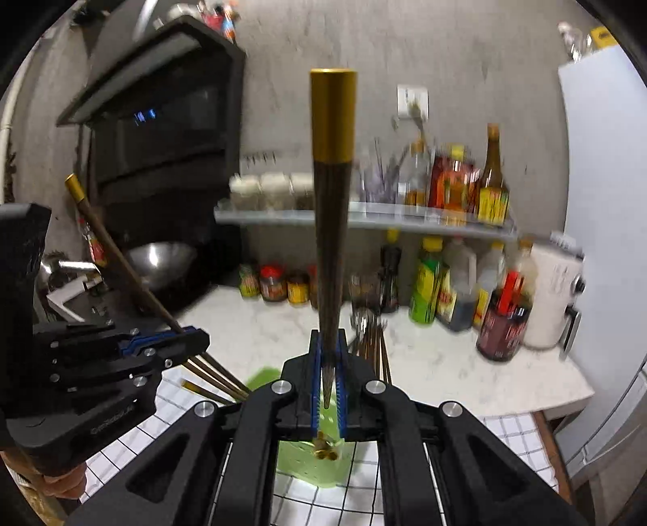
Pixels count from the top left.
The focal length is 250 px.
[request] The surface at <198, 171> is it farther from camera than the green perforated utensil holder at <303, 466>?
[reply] yep
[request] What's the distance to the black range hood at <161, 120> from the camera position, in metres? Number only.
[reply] 0.609
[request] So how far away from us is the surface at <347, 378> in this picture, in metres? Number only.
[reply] 0.081
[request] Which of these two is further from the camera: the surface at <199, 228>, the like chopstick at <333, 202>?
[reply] surface at <199, 228>
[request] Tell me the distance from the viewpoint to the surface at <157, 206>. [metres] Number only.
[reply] 0.770
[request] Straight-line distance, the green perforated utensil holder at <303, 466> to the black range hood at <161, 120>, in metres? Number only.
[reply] 1.038
